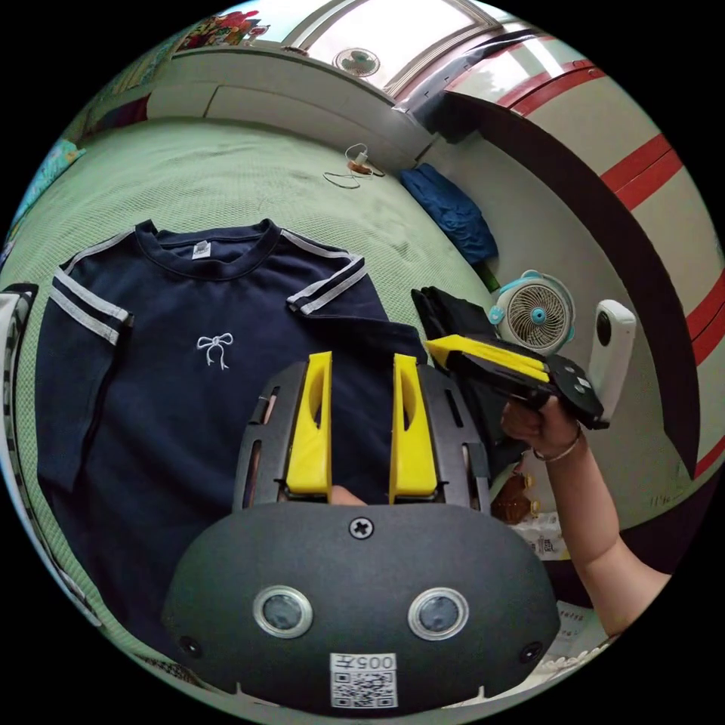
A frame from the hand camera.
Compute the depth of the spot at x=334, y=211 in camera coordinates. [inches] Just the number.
16.6
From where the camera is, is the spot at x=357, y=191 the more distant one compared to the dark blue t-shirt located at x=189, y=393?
yes
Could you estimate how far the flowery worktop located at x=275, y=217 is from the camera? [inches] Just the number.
not in view
